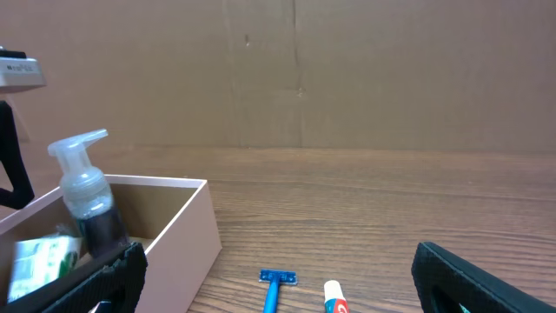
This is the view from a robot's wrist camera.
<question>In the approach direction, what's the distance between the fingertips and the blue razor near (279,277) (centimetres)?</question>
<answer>15.3 centimetres.</answer>
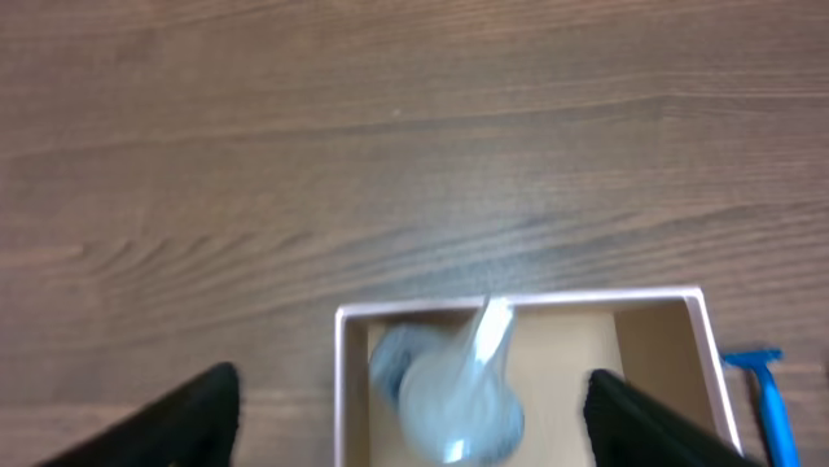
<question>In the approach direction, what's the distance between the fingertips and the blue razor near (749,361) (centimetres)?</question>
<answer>15.2 centimetres.</answer>
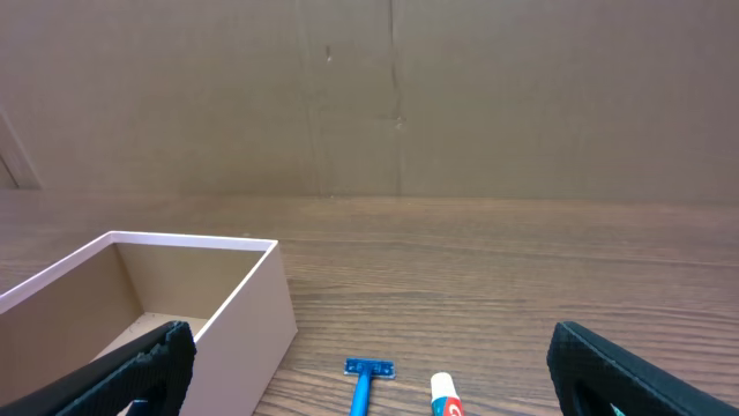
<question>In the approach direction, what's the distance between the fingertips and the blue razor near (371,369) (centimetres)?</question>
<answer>15.6 centimetres.</answer>
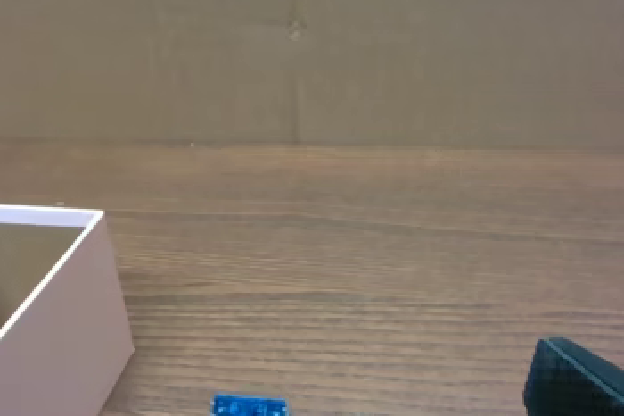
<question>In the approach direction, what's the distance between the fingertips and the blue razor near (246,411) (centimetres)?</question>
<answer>15.3 centimetres.</answer>
